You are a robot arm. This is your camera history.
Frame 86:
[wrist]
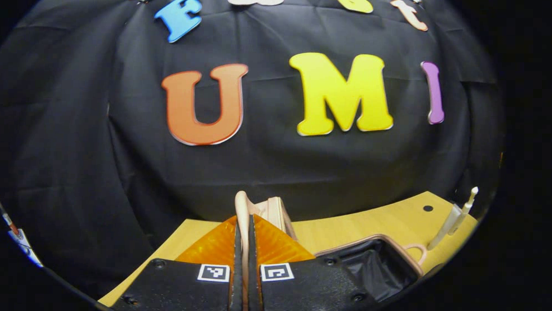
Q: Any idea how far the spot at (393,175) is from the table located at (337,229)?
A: 31.8 centimetres
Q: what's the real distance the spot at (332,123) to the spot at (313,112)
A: 7.4 centimetres
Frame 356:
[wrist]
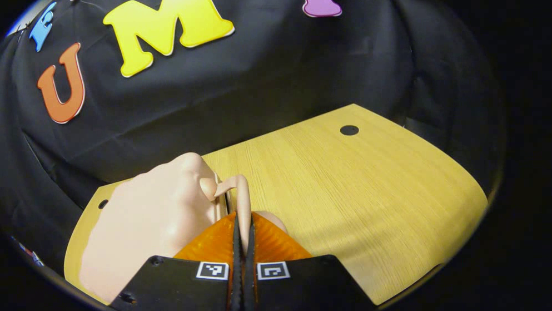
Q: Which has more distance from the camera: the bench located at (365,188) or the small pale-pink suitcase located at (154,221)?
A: the bench
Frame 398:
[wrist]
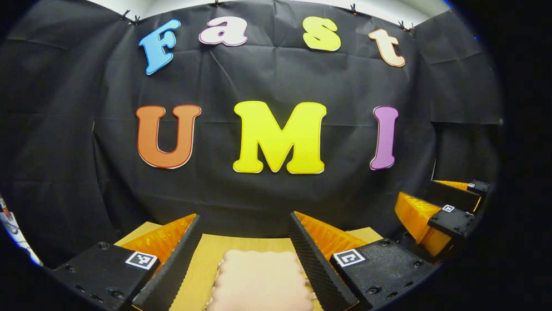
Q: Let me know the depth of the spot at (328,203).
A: 66.4 centimetres
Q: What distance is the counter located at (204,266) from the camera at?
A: 44.2 centimetres
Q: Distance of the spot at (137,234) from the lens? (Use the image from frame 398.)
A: 47.8 centimetres
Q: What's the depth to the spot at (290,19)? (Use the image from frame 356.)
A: 34.3 centimetres
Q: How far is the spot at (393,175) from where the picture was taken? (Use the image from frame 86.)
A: 58.5 centimetres
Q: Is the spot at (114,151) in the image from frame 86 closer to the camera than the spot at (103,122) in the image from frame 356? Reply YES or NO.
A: NO
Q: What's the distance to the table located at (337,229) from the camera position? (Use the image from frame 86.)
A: 51.8 centimetres
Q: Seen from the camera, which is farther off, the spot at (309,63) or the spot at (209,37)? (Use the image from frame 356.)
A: the spot at (309,63)
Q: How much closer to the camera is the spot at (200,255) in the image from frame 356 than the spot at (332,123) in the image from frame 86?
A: 44.4 centimetres
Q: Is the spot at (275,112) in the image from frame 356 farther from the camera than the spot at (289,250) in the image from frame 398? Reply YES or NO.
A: NO
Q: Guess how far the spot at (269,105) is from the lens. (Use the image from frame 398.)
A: 60.8 centimetres
